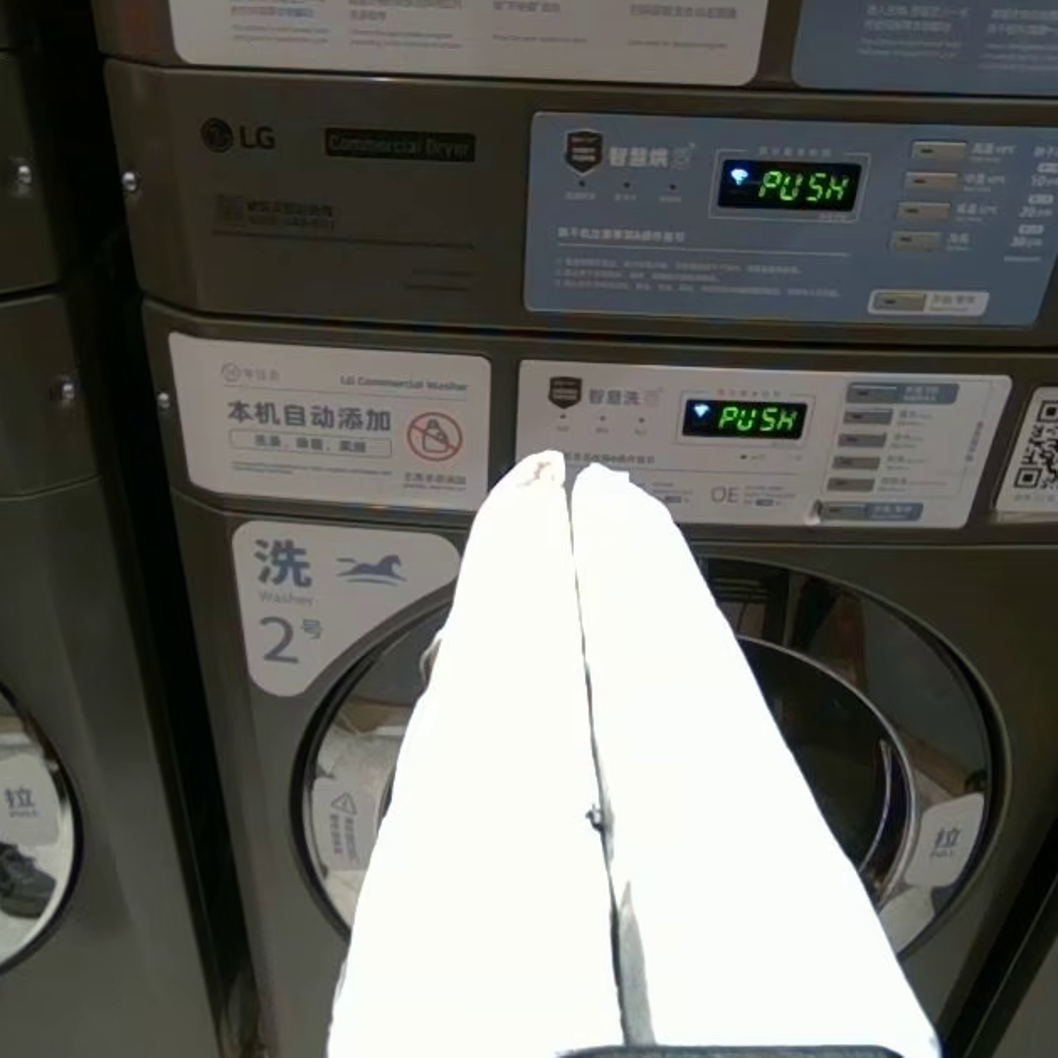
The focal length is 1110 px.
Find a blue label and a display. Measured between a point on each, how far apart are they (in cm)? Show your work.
Blue label: at (932, 26), depth ≈ 51.5 cm
Display: at (761, 185), depth ≈ 56.0 cm
Gap in the image plane ≈ 9.1 cm
Depth gap = 56.0 - 51.5 = 4.5 cm
Distance = √(gap in the image plane² + depth gap²) = √(9.1² + 4.5²) = 10.2 cm
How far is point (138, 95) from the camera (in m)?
0.57
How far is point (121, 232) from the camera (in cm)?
68.8
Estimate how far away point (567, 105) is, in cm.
54.2
